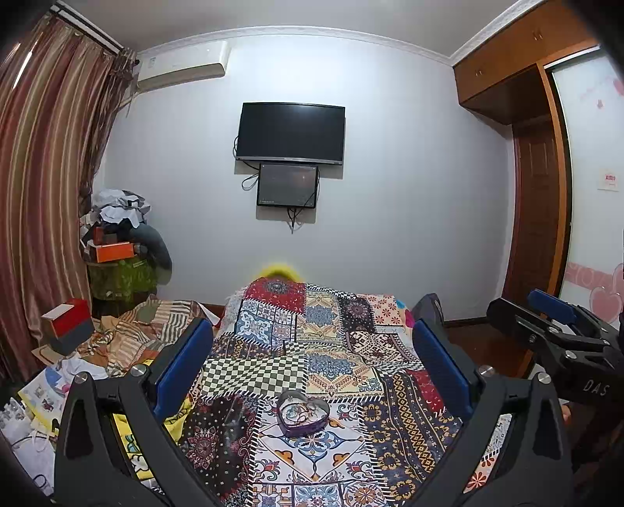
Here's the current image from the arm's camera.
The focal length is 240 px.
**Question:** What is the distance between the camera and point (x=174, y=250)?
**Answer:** Maybe 162.2 cm.

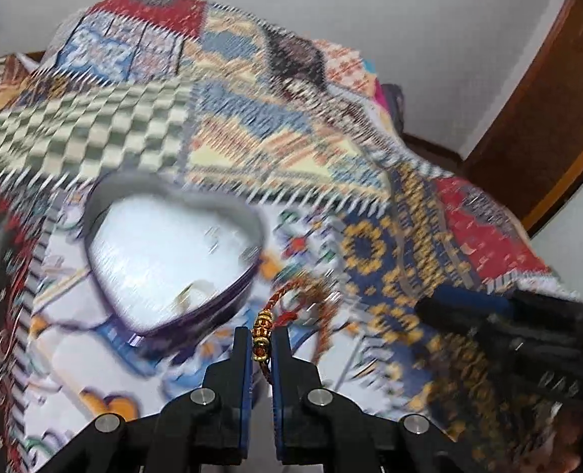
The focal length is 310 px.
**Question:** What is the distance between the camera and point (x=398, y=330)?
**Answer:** Maybe 19.4 cm.

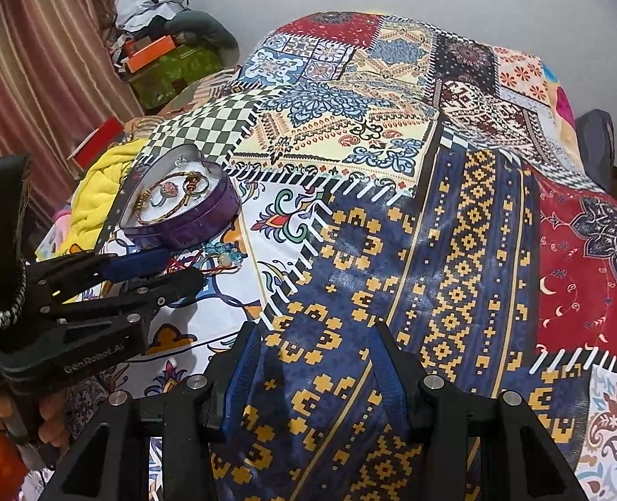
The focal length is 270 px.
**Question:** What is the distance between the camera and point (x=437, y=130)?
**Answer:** Maybe 20.6 cm.

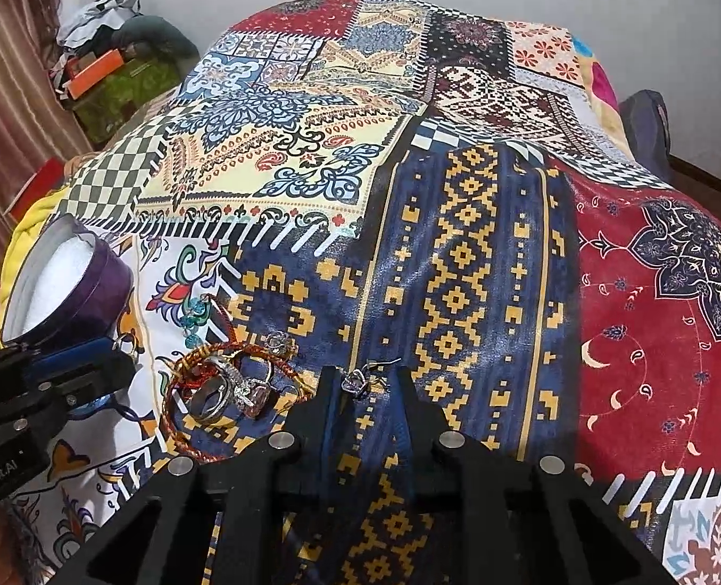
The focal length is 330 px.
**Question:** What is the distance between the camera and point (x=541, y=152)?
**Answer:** Maybe 16.6 cm.

